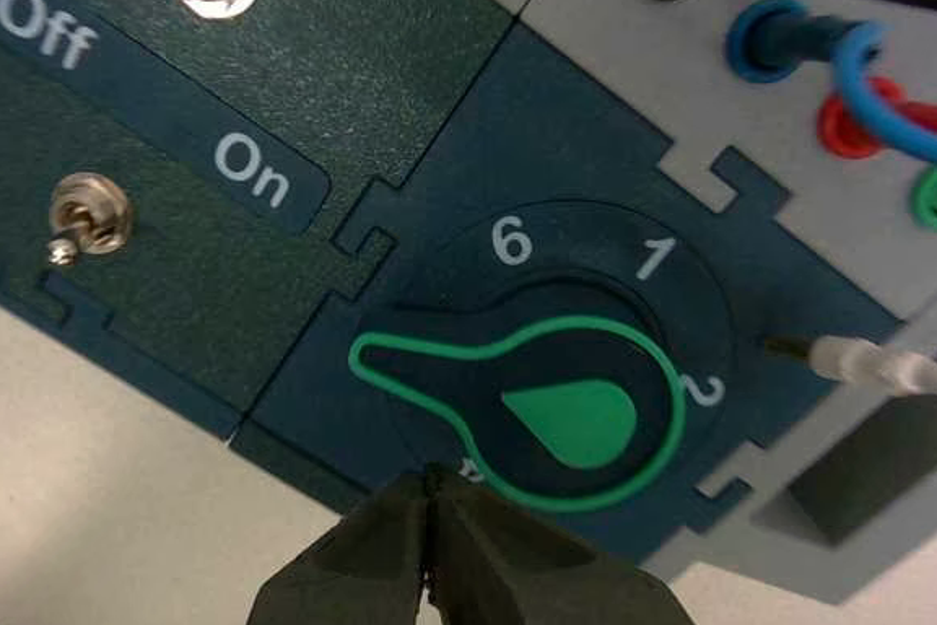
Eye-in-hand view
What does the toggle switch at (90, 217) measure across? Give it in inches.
~0.6 inches
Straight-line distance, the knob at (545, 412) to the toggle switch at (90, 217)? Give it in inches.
~3.8 inches
